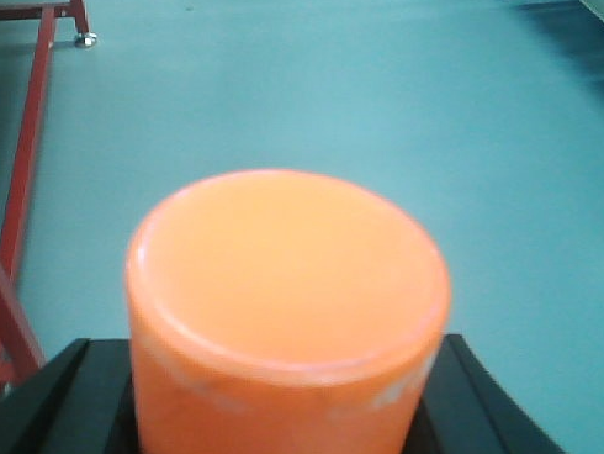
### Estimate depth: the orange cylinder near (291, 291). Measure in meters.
~0.09 meters.

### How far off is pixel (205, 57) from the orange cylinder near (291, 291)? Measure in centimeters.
~198 centimeters.

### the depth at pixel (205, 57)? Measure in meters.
~1.96 meters.

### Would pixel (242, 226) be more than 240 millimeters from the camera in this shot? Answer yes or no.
No.

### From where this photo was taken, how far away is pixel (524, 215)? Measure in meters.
~1.61 meters.

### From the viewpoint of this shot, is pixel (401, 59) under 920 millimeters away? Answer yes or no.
No.

